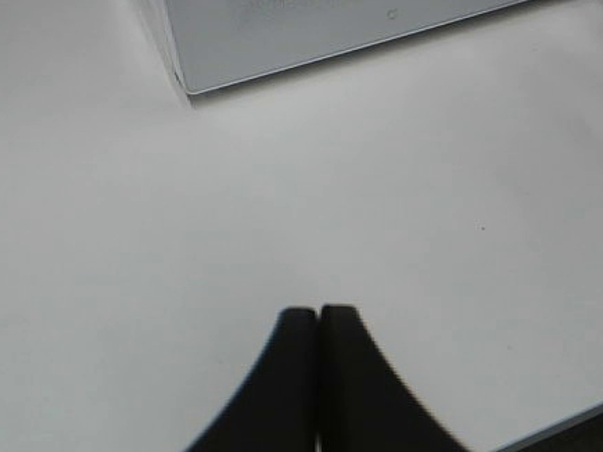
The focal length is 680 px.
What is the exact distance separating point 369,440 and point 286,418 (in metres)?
0.01

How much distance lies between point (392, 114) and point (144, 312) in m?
0.24

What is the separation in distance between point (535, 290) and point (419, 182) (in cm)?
10.9

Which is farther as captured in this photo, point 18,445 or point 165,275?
point 165,275

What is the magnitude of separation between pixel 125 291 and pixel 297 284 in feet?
0.35

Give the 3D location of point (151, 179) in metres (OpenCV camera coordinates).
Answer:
(-0.107, -0.033, 0.492)

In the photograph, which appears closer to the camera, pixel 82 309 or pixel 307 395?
pixel 307 395

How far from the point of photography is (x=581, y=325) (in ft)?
1.32

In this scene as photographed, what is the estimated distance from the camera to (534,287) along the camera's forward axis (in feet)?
1.38

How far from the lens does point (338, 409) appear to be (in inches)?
3.45

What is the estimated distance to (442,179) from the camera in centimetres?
47.7

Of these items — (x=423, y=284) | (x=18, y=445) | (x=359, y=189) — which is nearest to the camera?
(x=18, y=445)

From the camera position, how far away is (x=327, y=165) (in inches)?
19.34

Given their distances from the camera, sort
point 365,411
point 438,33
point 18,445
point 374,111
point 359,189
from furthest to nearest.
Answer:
1. point 438,33
2. point 374,111
3. point 359,189
4. point 18,445
5. point 365,411

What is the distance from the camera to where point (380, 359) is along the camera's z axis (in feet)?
0.32

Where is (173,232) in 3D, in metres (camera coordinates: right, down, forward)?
(-0.085, 0.004, 0.461)

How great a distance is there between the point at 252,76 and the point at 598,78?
0.896ft

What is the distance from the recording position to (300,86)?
21.53 inches

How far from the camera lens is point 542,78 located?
1.761 feet

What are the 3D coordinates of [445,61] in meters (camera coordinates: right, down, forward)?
(0.119, -0.136, 0.556)

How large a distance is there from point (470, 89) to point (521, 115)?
0.05 metres

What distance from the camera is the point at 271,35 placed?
50.5 centimetres
